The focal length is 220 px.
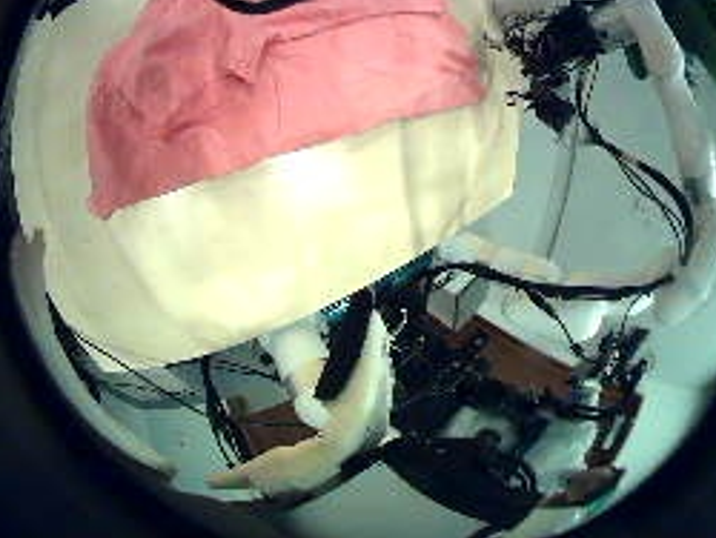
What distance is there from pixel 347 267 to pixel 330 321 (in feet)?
0.58

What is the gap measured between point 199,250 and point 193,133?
0.14m

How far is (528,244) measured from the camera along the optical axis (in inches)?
44.15

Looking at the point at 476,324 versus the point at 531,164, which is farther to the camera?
the point at 476,324

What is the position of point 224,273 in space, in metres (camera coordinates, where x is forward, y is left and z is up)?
(0.278, 0.175, -0.018)

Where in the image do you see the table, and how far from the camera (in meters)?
(302, 233), 0.305 meters

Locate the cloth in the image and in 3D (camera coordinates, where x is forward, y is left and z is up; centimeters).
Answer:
(273, 75), at (15.0, 9.4, 17.7)

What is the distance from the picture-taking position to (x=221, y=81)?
13.2 cm

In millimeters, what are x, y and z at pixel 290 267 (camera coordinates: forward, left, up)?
(327, 98, -2)

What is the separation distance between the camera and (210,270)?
26.5 cm

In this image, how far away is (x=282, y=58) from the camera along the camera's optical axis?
0.14m

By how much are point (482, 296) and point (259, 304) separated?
158.9cm

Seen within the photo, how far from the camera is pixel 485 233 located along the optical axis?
134.5 cm

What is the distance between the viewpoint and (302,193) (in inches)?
10.70

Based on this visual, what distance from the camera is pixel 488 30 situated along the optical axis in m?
0.23

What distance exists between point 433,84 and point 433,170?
16.6 cm

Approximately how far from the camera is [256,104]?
0.16m

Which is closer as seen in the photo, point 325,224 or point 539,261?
point 325,224

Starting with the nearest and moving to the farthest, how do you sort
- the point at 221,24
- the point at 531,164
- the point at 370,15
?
the point at 221,24 → the point at 370,15 → the point at 531,164
